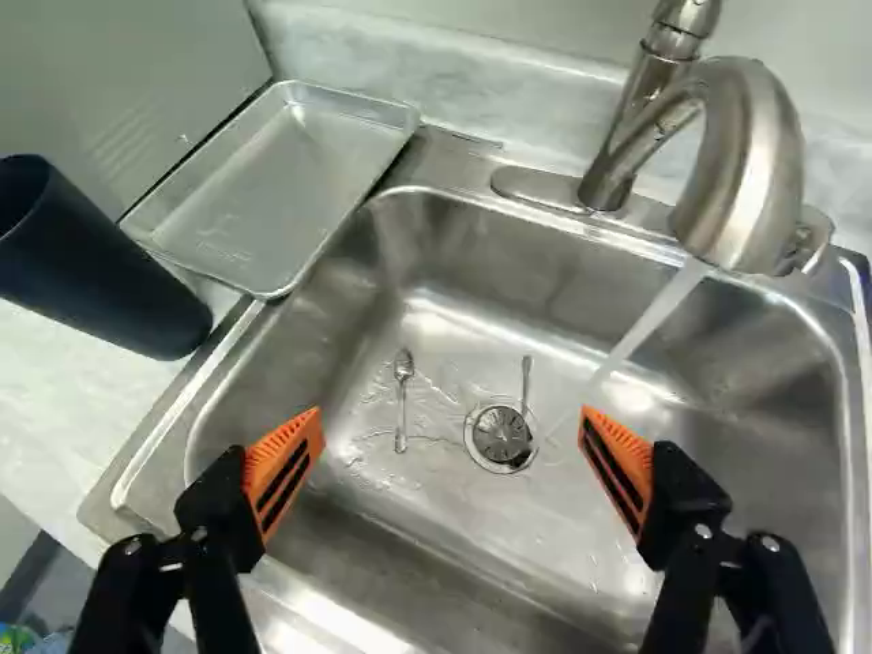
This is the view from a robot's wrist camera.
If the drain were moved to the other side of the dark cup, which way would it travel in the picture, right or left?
left
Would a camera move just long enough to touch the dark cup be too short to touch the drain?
yes
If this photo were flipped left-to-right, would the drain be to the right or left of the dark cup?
left
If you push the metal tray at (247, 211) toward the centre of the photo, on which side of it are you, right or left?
left
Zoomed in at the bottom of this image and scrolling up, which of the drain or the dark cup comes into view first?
the drain
